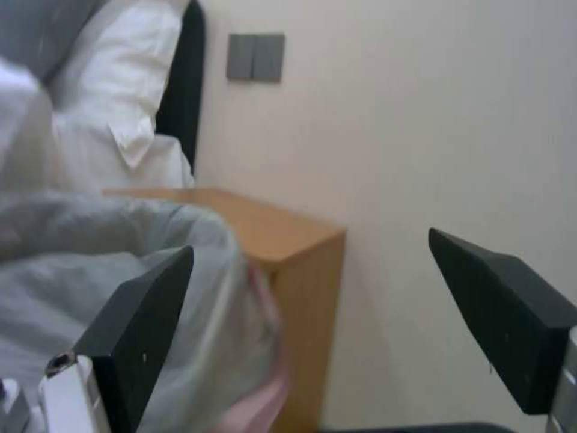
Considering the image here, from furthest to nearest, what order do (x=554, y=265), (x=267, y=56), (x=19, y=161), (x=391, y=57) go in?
(x=267, y=56), (x=391, y=57), (x=554, y=265), (x=19, y=161)

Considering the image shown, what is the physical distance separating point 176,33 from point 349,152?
0.51m

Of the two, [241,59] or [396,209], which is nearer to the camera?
[396,209]

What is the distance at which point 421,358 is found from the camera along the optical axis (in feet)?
2.04

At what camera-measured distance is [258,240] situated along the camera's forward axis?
0.48m

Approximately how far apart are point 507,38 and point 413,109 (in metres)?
0.17

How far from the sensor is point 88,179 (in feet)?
1.99

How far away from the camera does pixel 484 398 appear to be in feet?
1.85

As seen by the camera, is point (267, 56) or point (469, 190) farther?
point (267, 56)

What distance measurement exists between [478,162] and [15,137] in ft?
2.37

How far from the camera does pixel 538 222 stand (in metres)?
0.50

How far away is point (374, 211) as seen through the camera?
25.57 inches

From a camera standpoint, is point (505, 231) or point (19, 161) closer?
point (19, 161)

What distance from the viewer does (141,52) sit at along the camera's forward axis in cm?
70.8

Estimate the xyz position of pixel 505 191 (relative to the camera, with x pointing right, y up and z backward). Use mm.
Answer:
(389, 35, -521)

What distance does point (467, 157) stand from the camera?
548 mm

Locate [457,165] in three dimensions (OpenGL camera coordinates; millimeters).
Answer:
(323, 75, -558)

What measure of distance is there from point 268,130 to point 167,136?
0.917ft

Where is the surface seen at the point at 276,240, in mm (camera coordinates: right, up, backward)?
(-21, -29, -498)

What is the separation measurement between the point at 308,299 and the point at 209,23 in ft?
2.18

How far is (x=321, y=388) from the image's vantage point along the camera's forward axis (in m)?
0.72

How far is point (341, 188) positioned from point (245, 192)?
0.28 metres

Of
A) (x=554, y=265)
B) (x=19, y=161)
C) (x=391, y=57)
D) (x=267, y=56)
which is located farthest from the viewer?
(x=267, y=56)
